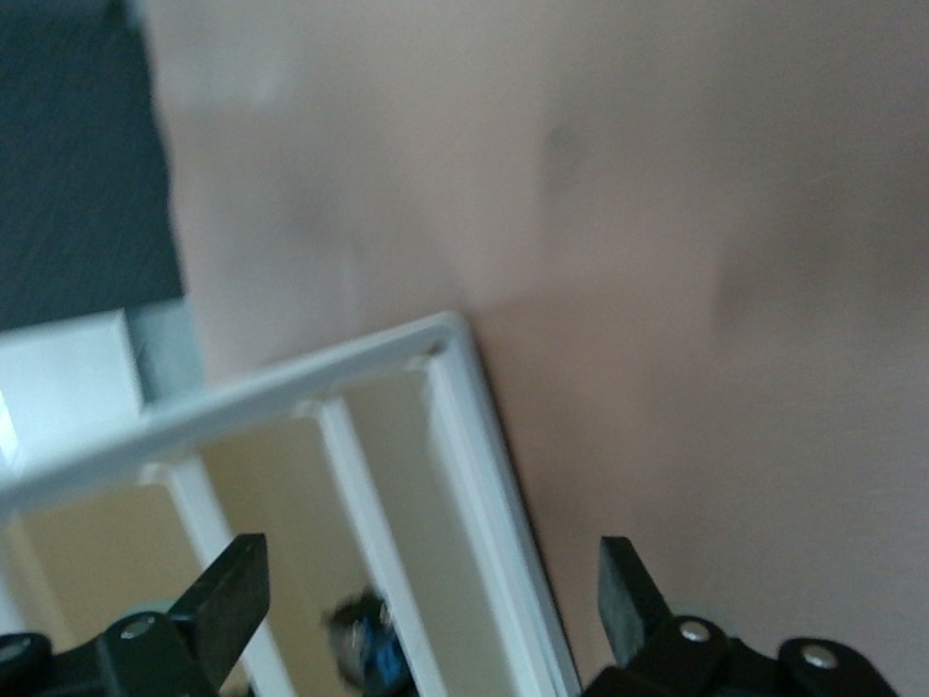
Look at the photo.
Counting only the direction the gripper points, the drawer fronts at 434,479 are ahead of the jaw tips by 17 cm.
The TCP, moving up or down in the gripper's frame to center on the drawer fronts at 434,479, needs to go 3 cm down.
